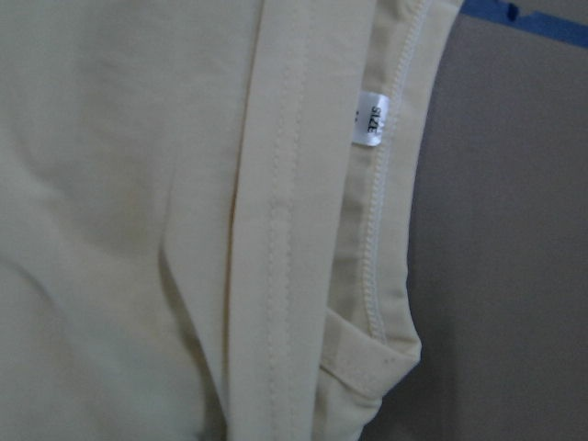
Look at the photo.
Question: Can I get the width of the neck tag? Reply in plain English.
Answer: Best guess: 0.4 inches.

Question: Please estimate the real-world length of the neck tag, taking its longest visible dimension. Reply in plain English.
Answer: Approximately 0.8 inches.

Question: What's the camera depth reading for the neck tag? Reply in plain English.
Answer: Estimated at 6.1 inches.

